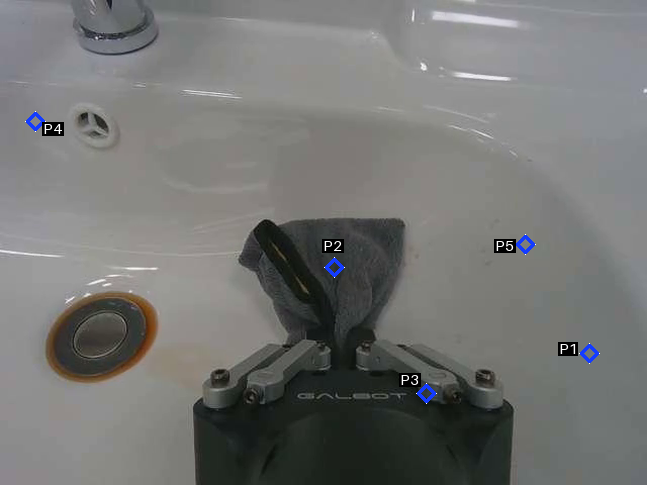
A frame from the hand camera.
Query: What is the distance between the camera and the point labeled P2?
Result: The camera is separated from the point labeled P2 by 7.8 in.
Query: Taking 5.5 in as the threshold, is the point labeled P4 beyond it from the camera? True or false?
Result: true
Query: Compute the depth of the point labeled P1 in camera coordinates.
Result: From the lens, the point labeled P1 is about 6.0 in away.
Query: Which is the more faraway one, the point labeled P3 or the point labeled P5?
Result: Of the two, the point labeled P3 and the point labeled P5, the farther is the point labeled P5.
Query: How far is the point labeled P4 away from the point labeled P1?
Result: From the point labeled P4 to the point labeled P1 it is 12.6 in.
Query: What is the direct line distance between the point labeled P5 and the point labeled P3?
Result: The distance from the point labeled P5 to the point labeled P3 is 4.2 in.
